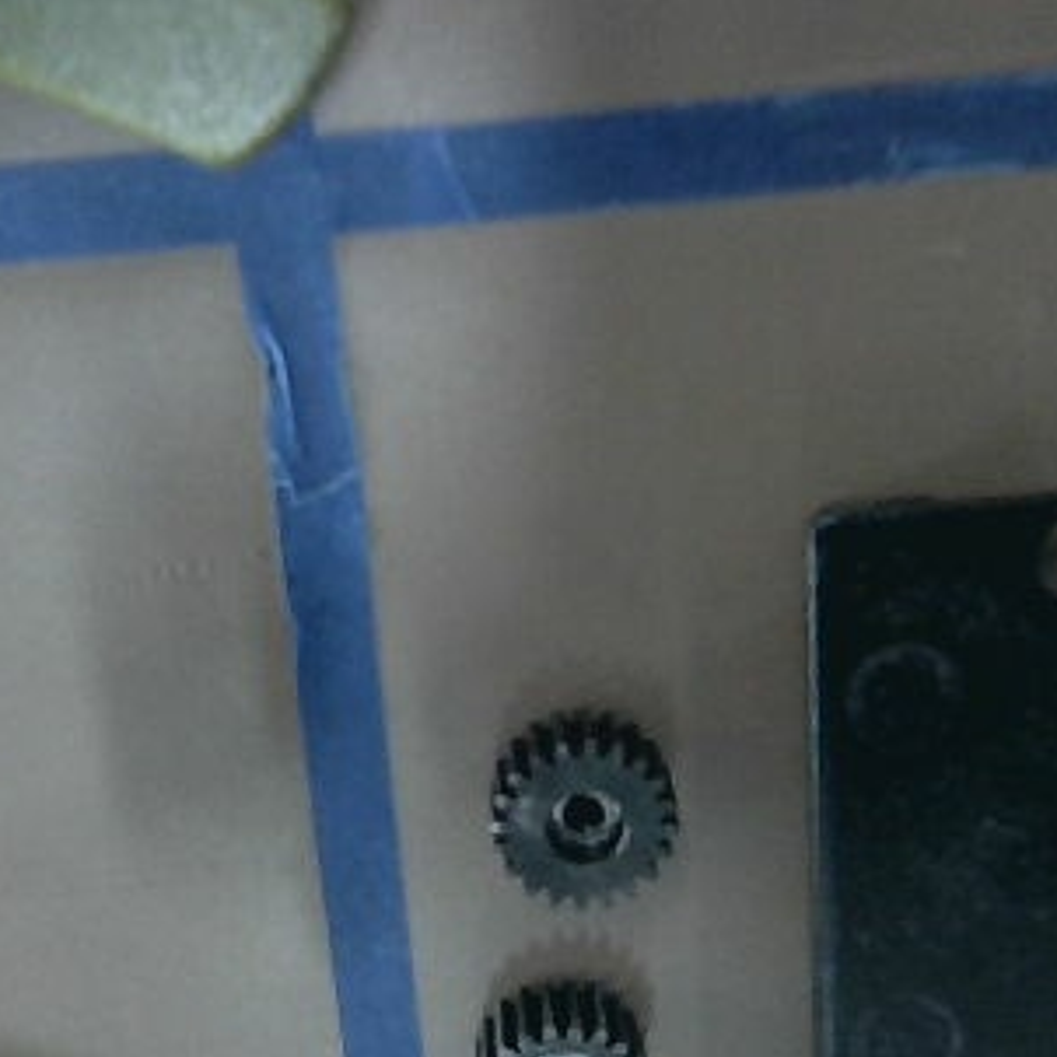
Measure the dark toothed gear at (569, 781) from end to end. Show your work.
Real size ≈ 2.2 cm
Endpoints: (539, 721), (623, 890)
Apparent size = √((623 − 539)² + (890 − 721)²) = 189 px
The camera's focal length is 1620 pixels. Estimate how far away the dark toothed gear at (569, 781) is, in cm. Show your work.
Distance = focal length × real size / apparent size = 1620 × 2.2 / 189 = 18.9 cm
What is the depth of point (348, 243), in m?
0.17
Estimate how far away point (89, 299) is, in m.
0.17
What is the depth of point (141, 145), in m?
0.17
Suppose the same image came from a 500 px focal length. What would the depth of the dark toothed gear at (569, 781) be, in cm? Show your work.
Distance = focal length × real size / apparent size = 500 × 2.2 / 189 = 5.8 cm
